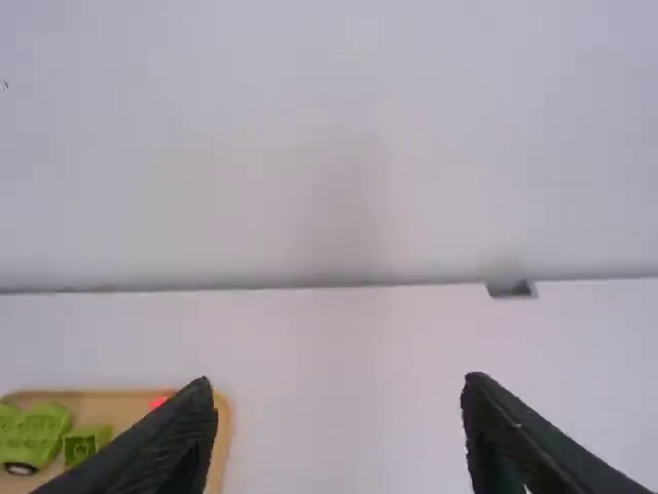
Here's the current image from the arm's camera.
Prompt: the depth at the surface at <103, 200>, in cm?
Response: 49.8

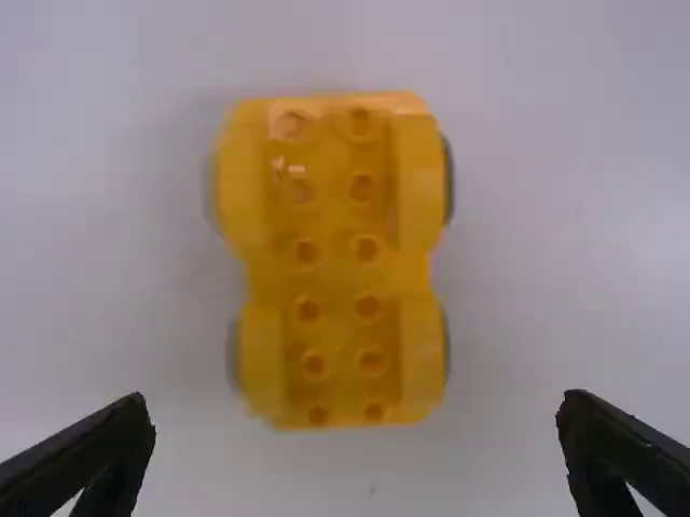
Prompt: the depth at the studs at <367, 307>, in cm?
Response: 11.7

